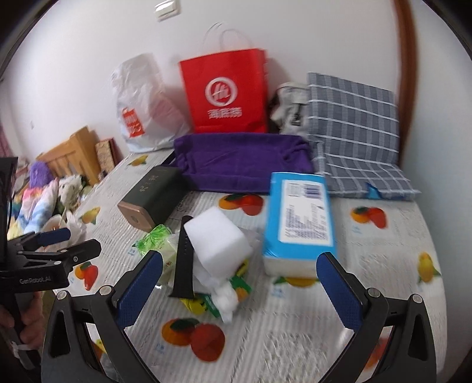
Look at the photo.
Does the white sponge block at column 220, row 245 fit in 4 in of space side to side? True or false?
True

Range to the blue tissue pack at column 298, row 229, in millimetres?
I'd estimate 215 mm.

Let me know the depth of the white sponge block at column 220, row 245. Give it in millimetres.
Looks like 172 mm.

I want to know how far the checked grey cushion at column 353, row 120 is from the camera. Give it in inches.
It's about 13.9 in away.

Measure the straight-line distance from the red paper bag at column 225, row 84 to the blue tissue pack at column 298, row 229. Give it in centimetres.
Around 42.0 cm.

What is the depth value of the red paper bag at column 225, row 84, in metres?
It's 0.418 m away.

